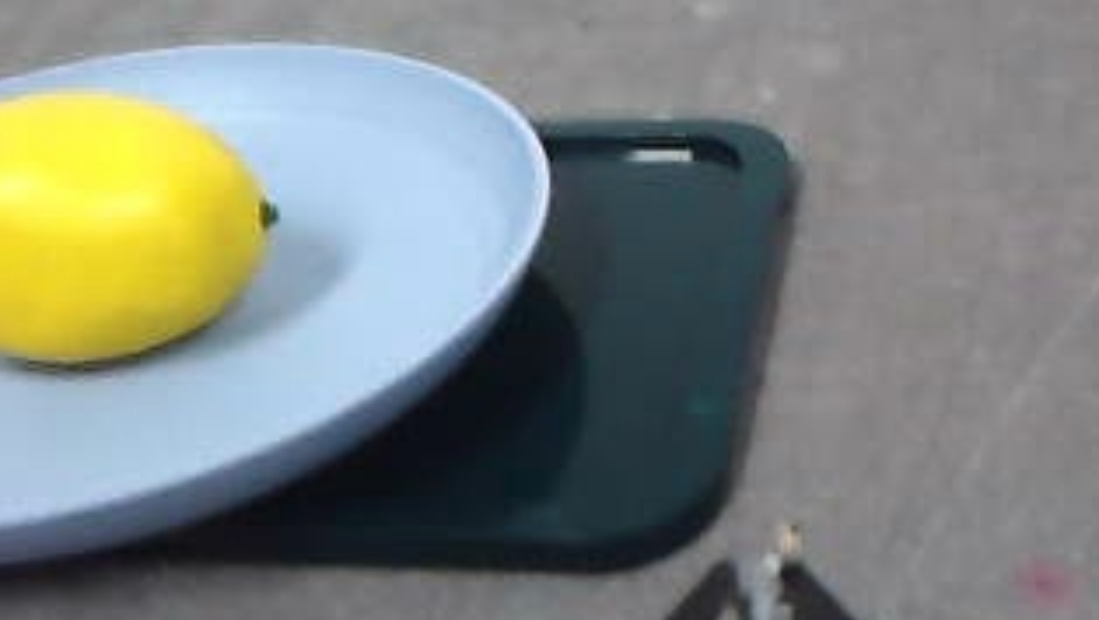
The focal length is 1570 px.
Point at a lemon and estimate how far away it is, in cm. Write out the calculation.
Pixel: (75, 218)
Edges: (73, 92), (73, 366)
Span in the image = 366 - 92 = 274 px
Real span ~ 5.8 cm
Distance from the camera = focal length * real span / span in the image = 1570 * 5.8 / 274 = 33.2 cm
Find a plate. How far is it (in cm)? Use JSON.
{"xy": [397, 250], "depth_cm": 37.5}
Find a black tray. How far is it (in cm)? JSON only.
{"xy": [642, 341], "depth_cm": 35.2}
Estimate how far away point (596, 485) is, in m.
0.311
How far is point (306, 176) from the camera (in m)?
0.403
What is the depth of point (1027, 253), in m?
0.378
